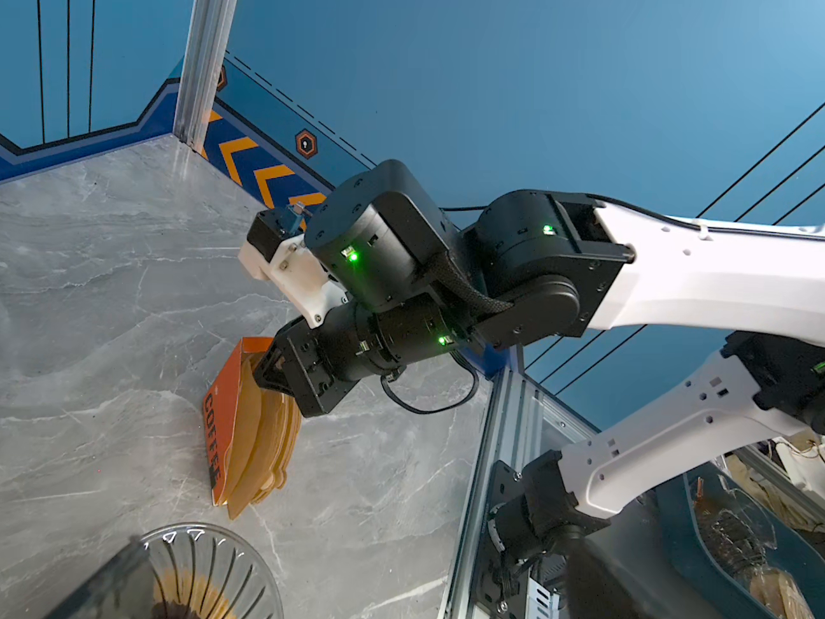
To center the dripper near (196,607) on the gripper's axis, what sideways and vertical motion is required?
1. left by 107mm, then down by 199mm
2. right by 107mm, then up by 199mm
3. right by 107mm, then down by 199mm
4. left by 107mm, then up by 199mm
1
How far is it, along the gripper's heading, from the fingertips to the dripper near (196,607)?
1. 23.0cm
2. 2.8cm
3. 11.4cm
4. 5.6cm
3
